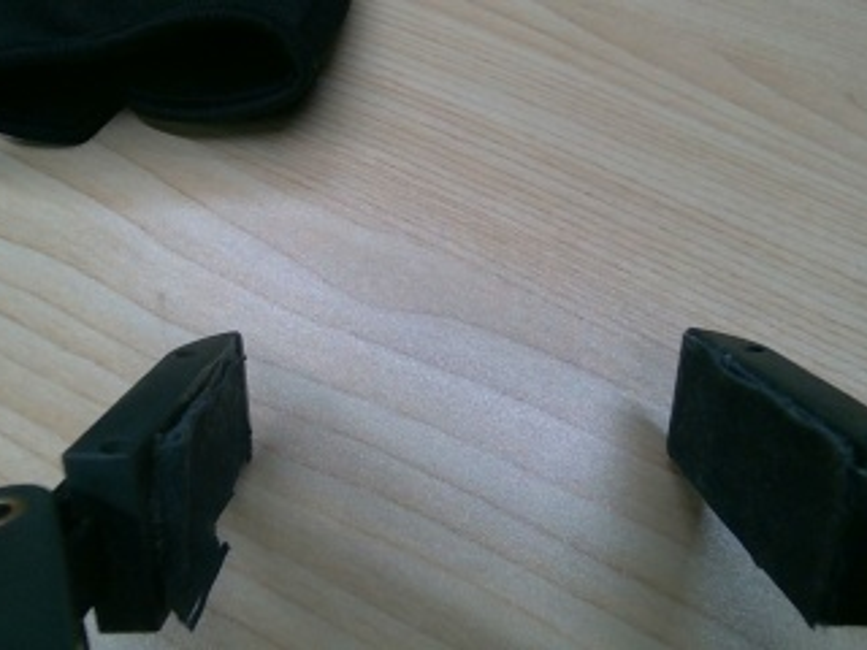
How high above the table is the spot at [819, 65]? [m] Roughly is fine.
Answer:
0.00 m.
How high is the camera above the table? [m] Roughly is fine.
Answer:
0.10 m.
